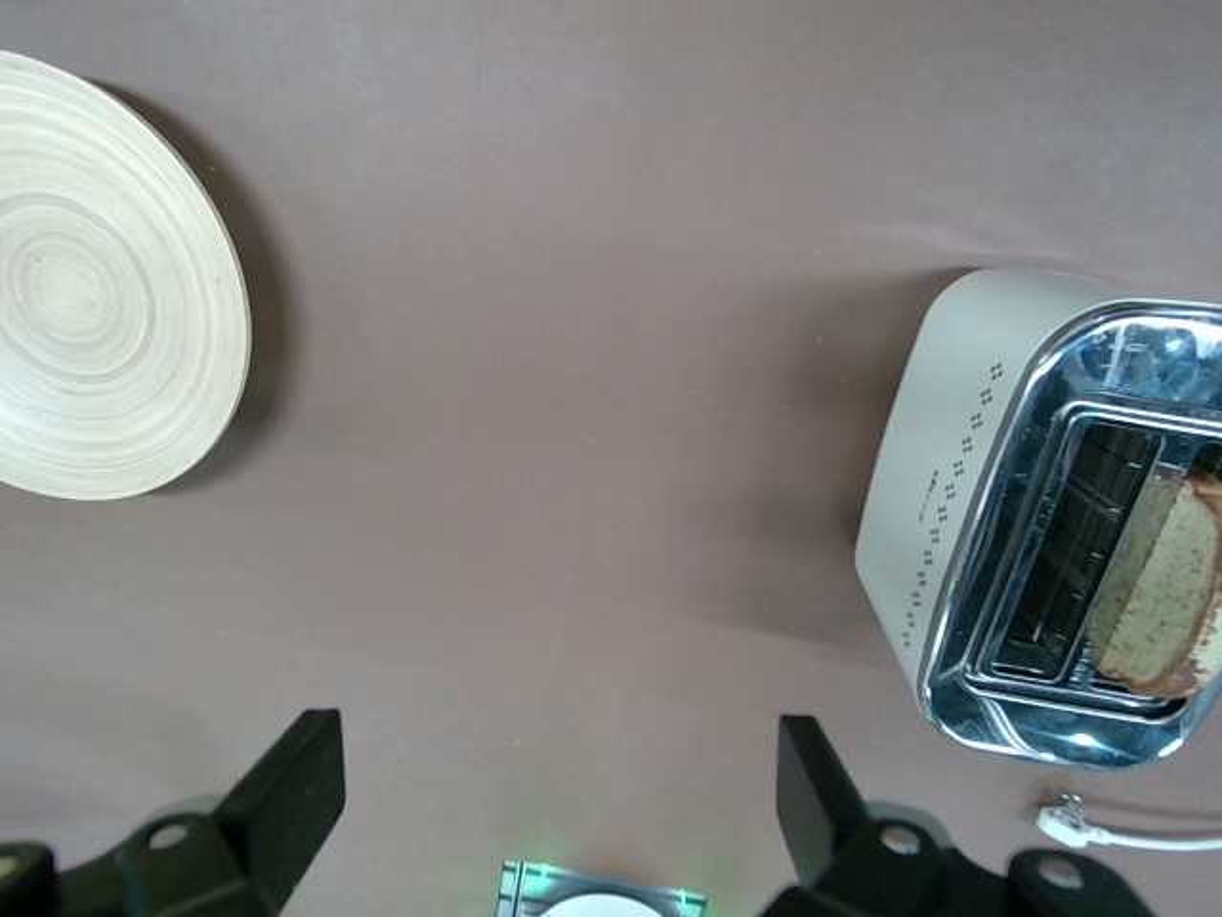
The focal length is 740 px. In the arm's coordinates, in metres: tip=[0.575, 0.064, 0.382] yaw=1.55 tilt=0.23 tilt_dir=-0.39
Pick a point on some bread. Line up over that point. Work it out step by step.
Bread: at (1156, 640)
Where the gripper would land: (638, 372)
Gap right in the picture ≈ 0.248 m
Gap up in the picture ≈ -0.080 m
Picture right, in the arm's axes = (cos(yaw), sin(yaw)) = (cos(1.55), sin(1.55)) = (0.021, 1.000)
Picture up, in the arm's axes = (-sin(yaw), cos(yaw)) = (-1.000, 0.021)
Move = gap right · picture right + gap up · picture up = 0.248 · (0.021, 1.000) + (-0.080) · (-1.000, 0.021) = (0.085, 0.246) m
New position = tip + move = (0.575, 0.064) + (0.085, 0.246) = (0.660, 0.310) m
Length of the move = √(0.085² + 0.246²) = 0.260 m
Already lined up (within 0.02 m)? 0.260 ≥ 0.02, so no
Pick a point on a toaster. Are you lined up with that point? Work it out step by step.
Toaster: at (1054, 390)
Where the gripper would land: (638, 372)
Gap right in the picture ≈ 0.195 m
Gap up in the picture ≈ 0.031 m, ignoring height (the point only appears below the landing spot because of the viewpoint)
Picture right, in the arm's axes = (cos(yaw), sin(yaw)) = (cos(1.55), sin(1.55)) = (0.021, 1.000)
Picture up, in the arm's axes = (-sin(yaw), cos(yaw)) = (-1.000, 0.021)
Move = gap right · picture right + gap up · picture up = 0.195 · (0.021, 1.000) + 0.031 · (-1.000, 0.021) = (-0.027, 0.196) m
New position = tip + move = (0.575, 0.064) + (-0.027, 0.196) = (0.548, 0.260) m
Length of the move = √((-0.027)² + 0.196²) = 0.198 m
Lined up (within 0.02 m)? 0.198 ≥ 0.02, so no
